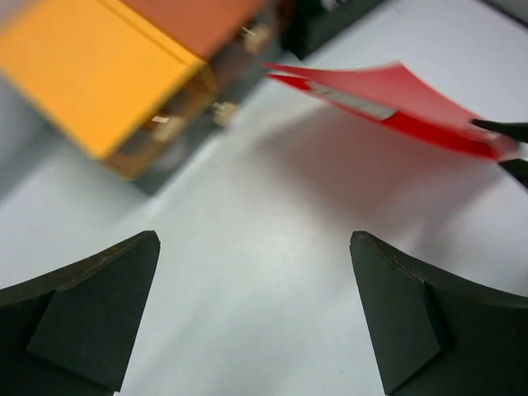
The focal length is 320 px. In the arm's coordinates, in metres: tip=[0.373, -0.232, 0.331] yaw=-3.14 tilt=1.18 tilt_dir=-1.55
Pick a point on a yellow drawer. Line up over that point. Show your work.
Yellow drawer: at (94, 65)
Where the gripper would land: (273, 274)
Gap right in the picture ~ -0.211 m
Gap up in the picture ~ 0.235 m
Picture right, in the arm's axes = (cos(yaw), sin(yaw)) = (cos(-3.14), sin(-3.14)) = (-1.000, -0.002)
Picture up, in the arm's axes = (-sin(yaw), cos(yaw)) = (0.002, -1.000)
Move = gap right * picture right + gap up * picture up = -0.211 * (-1.000, -0.002) + 0.235 * (0.002, -1.000) = (0.211, -0.235) m
Target = tip + move = (0.373, -0.232) + (0.211, -0.235) = (0.584, -0.467) m
Distance to move = sqrt(0.211**2 + (-0.235)**2) = 0.316 m
Lined up before the move (within 0.02 m)? 0.316 >= 0.02, so no
